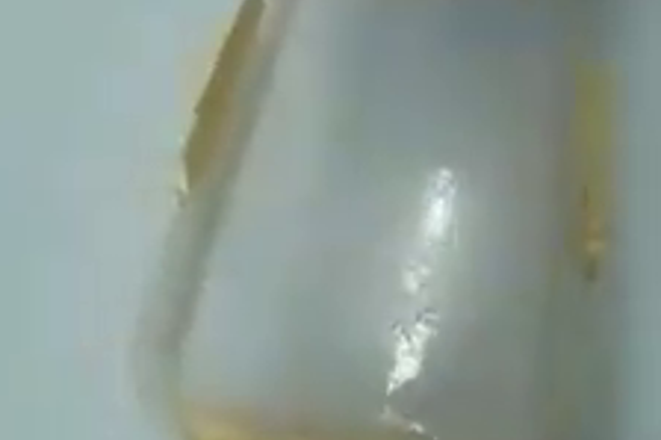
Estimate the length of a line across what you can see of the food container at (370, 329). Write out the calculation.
Actual size ≈ 12.2 cm
Edge pixels: (196, 118), (604, 181)
Apparent size = √((604 - 196)² + (181 - 118)²) = 413 px
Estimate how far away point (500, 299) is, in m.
0.156
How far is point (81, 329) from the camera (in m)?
0.156
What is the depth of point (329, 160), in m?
0.175
